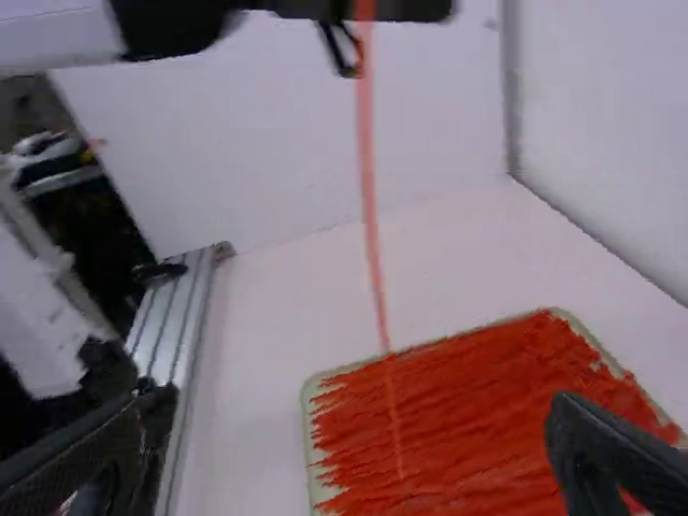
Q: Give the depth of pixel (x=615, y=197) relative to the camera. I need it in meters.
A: 0.639 meters.
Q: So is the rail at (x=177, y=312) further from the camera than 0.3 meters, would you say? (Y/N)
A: Y.
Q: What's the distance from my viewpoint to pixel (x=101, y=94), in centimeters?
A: 71.0 centimeters.
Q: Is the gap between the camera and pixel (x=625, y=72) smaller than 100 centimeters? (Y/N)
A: Y.
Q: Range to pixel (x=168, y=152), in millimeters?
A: 779 millimeters.
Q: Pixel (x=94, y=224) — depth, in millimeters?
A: 1727 millimeters.
